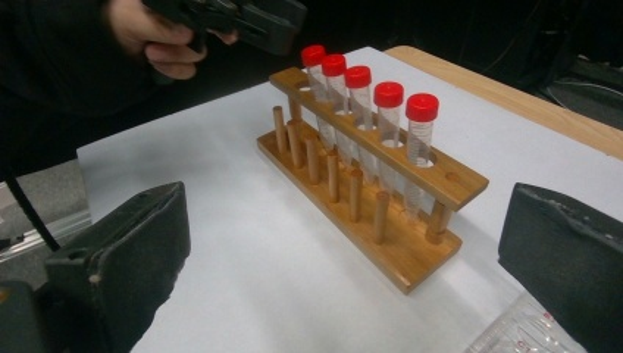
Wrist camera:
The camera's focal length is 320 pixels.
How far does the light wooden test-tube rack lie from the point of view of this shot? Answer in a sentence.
Judging by eye, the light wooden test-tube rack is 26.6 centimeters from the camera.

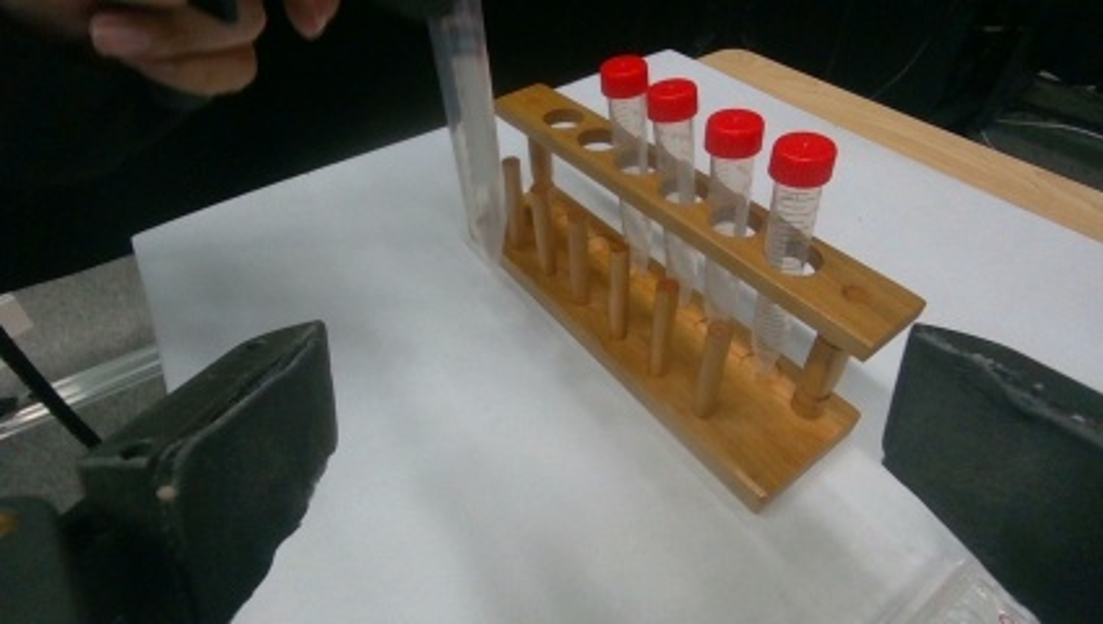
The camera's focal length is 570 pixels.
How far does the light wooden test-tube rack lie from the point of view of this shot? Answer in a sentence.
Judging by eye, the light wooden test-tube rack is 25.1 centimeters from the camera.

